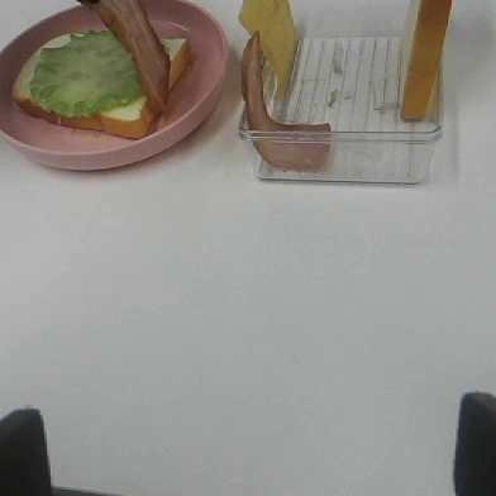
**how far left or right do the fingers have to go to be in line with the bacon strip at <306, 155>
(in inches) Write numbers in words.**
right by two inches

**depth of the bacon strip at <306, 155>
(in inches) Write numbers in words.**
seventeen inches

